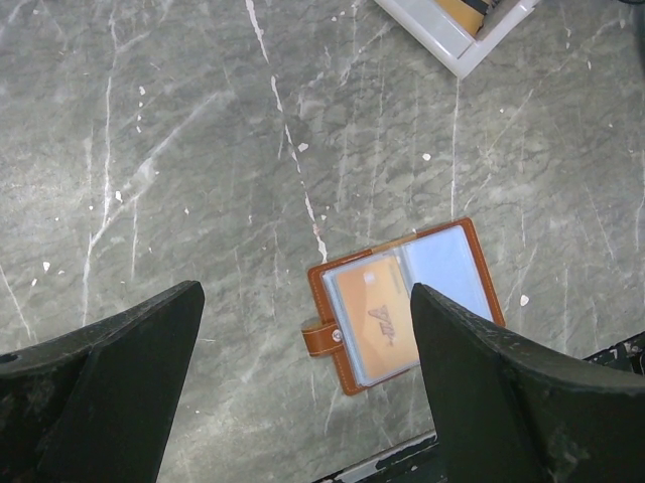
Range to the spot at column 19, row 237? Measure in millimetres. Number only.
267
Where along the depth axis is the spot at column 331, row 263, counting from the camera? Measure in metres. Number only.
0.314
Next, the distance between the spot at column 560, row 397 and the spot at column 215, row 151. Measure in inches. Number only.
11.4
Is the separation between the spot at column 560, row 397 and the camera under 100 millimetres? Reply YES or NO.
YES.
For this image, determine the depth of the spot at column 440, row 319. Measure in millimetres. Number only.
115
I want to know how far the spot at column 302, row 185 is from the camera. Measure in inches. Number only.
12.6
